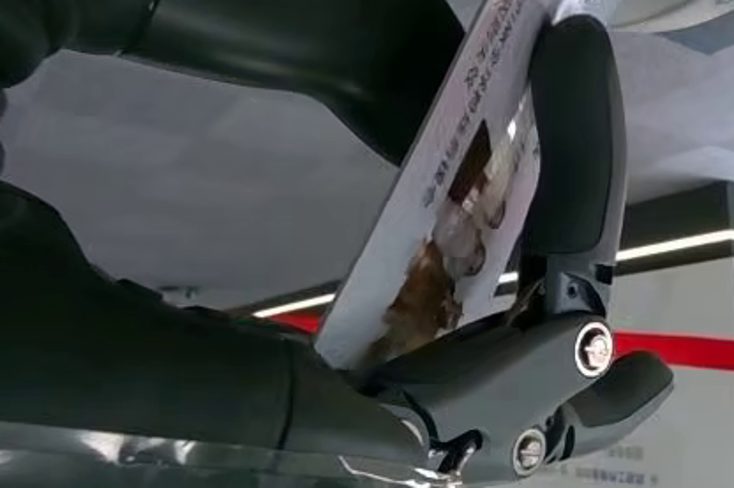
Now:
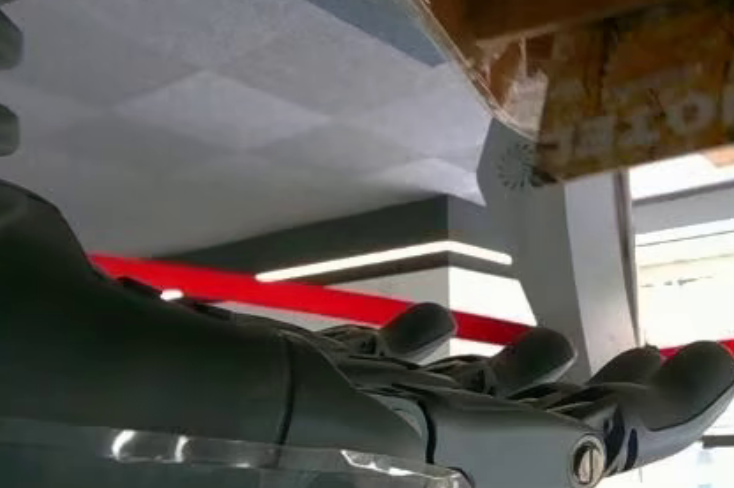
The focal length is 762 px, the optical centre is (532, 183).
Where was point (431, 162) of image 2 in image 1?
[707, 150]
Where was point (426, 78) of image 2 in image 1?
[703, 67]
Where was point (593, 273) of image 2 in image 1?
out of view
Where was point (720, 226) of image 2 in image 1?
out of view
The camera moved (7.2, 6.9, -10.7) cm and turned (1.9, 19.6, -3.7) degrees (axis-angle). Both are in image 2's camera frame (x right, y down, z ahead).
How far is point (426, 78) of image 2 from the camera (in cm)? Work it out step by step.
In image 1: (703, 67)
Lens distortion: small
Without the rotation = (703, 67) rotated by (-1.9, -19.6, 3.7) degrees = (445, 97)
Shift in x = 445 - 426 = 19 px
Pixels from centre = 445 - 532 = -87 px
Depth = (focal length * move right - pixels from centre * move ahead) / shift = (762 * 7.2 - (-87) * (-10.7)) / 19 = (5486.4 - 930.9) / 19 = 4555.5 / 19 = 239.8 cm
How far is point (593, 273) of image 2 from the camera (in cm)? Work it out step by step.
In image 1: out of view, so can't triangulate
Depth by eye: about 145.4 cm
